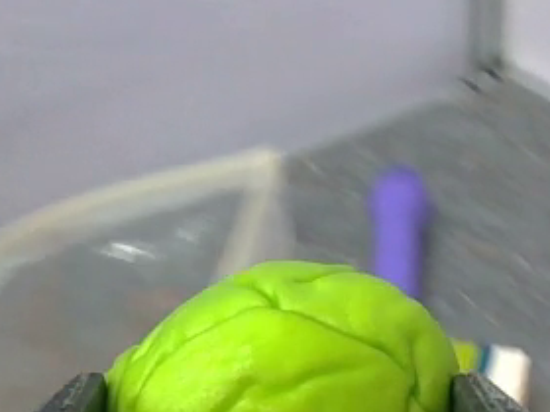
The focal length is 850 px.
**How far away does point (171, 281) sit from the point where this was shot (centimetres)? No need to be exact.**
About 28cm.

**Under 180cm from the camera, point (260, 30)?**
yes

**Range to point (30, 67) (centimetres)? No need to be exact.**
It's 73cm away.

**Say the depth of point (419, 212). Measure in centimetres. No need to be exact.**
Approximately 64cm.

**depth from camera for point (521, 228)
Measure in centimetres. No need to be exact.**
It's roughly 66cm from the lens.

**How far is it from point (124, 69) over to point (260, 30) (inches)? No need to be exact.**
The distance is about 5in.

